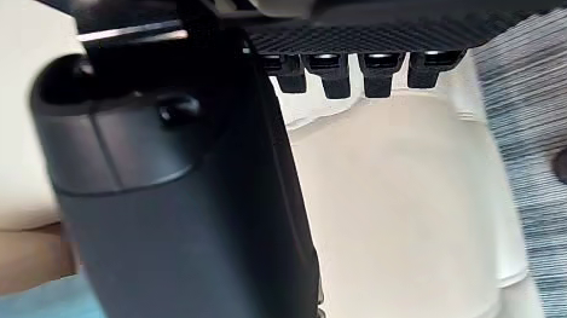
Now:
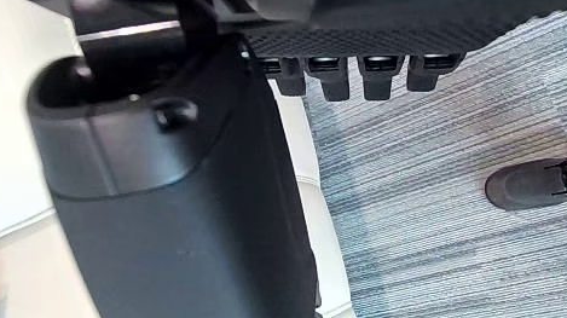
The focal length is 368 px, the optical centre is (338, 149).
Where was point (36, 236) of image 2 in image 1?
hidden
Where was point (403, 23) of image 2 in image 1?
on the gripper
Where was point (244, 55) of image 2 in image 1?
on the gripper
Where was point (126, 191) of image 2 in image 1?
on the gripper
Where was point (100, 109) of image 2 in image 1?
on the gripper
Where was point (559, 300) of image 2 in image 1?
out of view
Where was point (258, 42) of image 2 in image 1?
on the gripper
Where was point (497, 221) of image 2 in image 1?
out of view
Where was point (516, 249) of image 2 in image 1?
out of view
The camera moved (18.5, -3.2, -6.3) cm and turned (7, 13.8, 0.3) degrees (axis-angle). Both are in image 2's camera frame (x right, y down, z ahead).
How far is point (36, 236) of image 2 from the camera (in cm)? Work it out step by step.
Match in image 1: hidden, so can't triangulate
Depth by eye ≈ 42.6 cm
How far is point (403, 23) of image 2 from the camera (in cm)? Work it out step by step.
Match in image 1: it moves with the camera, so can't triangulate
Depth by eye ≈ 6.1 cm
